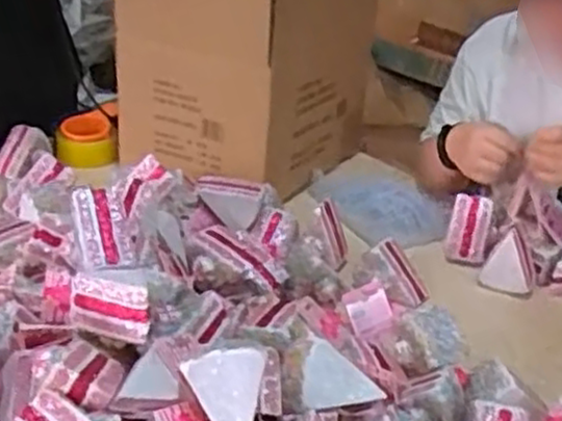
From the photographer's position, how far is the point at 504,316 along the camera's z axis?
1053 millimetres

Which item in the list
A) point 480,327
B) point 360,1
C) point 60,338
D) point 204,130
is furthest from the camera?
point 360,1

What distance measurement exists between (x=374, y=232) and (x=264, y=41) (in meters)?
0.341

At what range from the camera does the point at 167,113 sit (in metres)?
1.174

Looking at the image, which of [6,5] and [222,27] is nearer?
[222,27]

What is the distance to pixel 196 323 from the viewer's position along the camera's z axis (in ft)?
2.364

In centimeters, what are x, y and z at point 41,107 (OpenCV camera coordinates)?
(-46.0, -19.7, 151.1)

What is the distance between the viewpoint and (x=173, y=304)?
0.749m

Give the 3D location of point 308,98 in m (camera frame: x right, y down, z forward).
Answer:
(0.042, -0.173, 1.223)

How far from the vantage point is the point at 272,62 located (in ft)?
3.661

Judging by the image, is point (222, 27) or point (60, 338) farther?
point (222, 27)

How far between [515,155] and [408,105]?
5.781 ft

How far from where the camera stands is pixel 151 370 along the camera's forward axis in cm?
65.9

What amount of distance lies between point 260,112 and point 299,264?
0.263m

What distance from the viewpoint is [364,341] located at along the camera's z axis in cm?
83.7

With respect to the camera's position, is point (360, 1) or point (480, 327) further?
point (360, 1)

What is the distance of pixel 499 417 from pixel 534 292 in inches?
13.42

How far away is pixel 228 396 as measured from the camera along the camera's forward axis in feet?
1.984

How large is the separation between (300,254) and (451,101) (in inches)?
22.02

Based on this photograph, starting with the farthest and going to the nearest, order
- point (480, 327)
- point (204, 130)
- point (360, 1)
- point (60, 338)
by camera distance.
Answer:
point (360, 1)
point (204, 130)
point (480, 327)
point (60, 338)

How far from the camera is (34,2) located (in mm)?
1253

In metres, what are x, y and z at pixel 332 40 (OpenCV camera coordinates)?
(0.082, -0.273, 1.277)

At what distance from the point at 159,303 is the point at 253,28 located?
51.4cm
